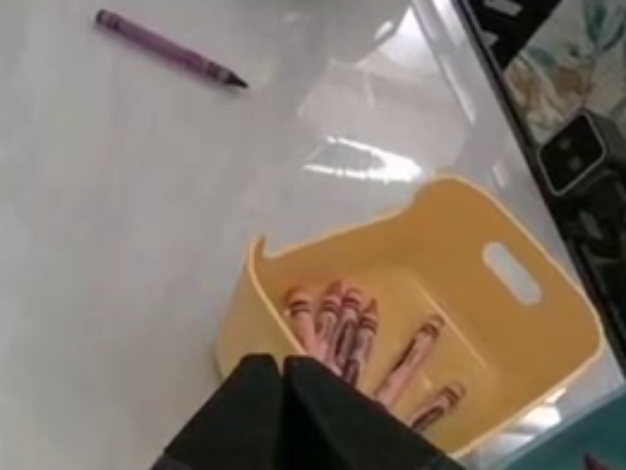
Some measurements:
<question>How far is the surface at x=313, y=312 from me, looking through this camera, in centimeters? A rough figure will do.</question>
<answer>34</answer>
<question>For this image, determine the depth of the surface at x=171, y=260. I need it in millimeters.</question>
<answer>344</answer>
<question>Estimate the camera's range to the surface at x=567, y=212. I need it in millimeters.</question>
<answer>510</answer>
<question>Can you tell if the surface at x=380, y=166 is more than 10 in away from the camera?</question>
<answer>yes</answer>
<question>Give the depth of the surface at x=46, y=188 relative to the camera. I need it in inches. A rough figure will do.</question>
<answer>13</answer>
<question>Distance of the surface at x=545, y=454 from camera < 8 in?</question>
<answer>no</answer>
